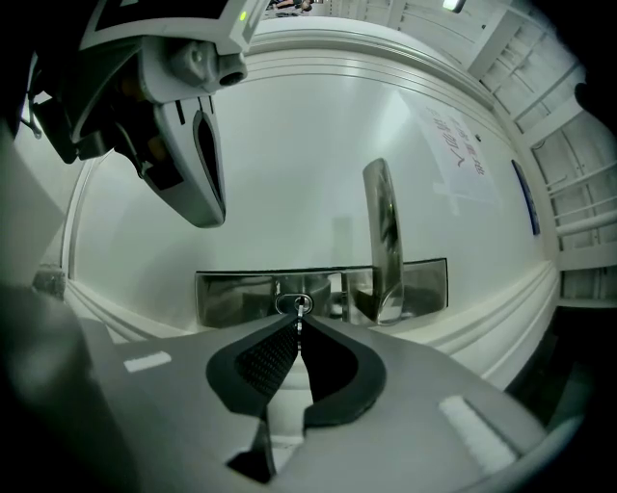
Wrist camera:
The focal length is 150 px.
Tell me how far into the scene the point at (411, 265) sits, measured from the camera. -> about 15.2 cm
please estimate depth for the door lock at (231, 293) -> about 14.6 cm
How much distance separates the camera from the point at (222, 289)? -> about 14.7 cm
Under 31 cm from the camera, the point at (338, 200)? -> yes
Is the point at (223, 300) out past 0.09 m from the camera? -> yes
